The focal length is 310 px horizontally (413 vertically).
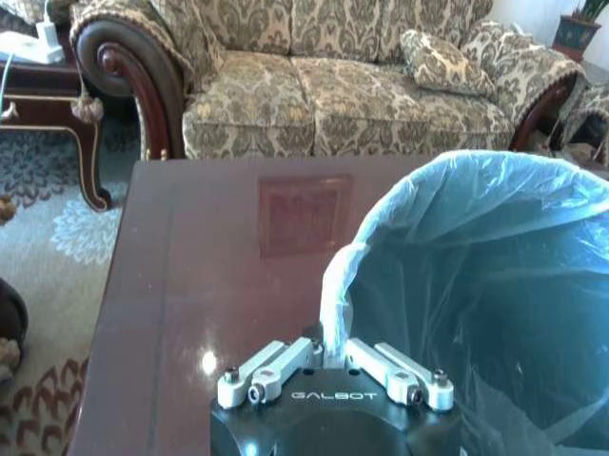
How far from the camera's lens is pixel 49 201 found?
4.644 ft

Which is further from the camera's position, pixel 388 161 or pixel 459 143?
pixel 459 143

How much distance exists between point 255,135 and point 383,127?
0.55 meters

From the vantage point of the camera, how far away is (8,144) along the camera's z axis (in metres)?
1.61

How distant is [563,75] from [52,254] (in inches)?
93.57

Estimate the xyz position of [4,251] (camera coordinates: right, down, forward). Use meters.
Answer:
(-1.216, 0.058, 1.231)

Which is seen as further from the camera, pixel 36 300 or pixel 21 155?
pixel 21 155

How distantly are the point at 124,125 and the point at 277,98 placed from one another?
1.10 metres

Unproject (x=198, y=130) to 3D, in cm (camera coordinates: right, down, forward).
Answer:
(-42.4, -29.4, 119.1)

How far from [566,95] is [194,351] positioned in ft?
6.54

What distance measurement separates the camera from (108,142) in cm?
172.7

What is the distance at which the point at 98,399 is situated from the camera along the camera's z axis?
43.4cm

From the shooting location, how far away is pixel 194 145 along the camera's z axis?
1.21 m

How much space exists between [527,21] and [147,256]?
291.6 centimetres

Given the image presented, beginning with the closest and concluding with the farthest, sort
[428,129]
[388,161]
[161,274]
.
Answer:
[161,274]
[388,161]
[428,129]

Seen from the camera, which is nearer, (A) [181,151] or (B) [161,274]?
(B) [161,274]

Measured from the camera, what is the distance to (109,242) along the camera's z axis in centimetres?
130.1

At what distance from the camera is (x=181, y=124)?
1210 millimetres

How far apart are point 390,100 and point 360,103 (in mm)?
171

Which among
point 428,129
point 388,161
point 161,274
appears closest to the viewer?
point 161,274

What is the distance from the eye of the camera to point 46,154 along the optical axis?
1.60 m

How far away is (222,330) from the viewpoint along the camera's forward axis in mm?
529

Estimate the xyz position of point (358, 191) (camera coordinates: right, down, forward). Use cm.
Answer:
(14.0, -8.5, 86.8)
